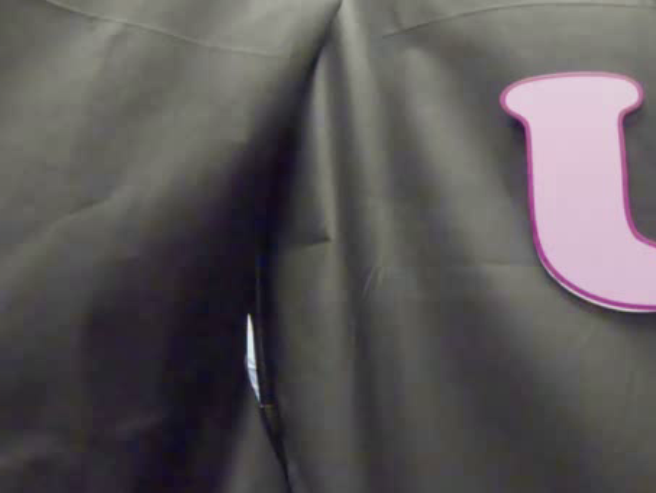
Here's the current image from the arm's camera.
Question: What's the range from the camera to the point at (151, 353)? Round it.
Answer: Its depth is about 32 cm.

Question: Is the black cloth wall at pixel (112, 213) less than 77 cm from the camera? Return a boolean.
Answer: true

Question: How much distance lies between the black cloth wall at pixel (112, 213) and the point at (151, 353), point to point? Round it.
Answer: roughly 11 cm

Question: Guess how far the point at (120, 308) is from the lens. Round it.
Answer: Somewhere near 31 cm.

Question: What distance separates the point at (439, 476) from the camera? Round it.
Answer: The depth is 37 cm.

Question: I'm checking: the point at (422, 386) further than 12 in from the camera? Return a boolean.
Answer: true

